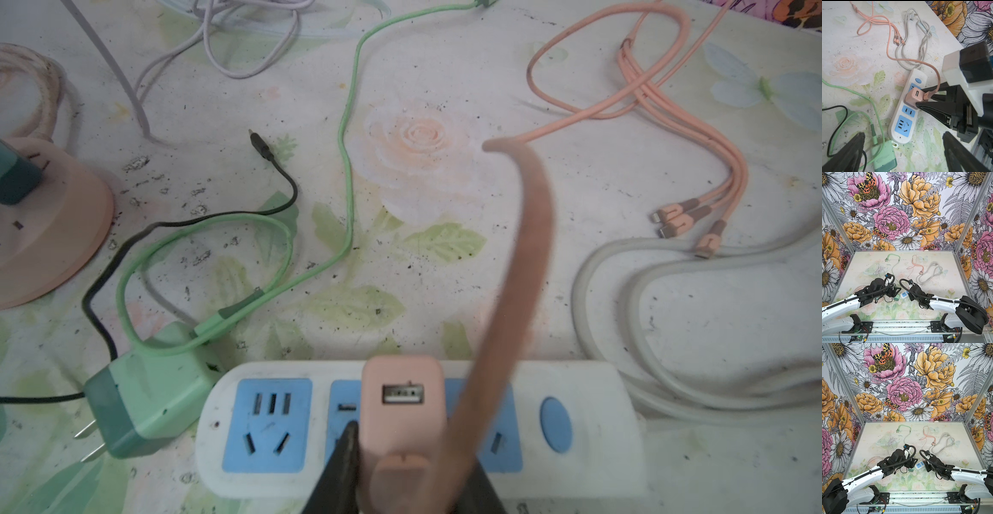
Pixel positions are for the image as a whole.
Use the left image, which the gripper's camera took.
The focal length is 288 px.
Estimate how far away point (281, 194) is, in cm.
20.6
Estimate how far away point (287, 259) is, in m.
0.183
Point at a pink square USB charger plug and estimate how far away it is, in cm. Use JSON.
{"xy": [402, 390], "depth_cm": 8.6}
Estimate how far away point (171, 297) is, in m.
0.176
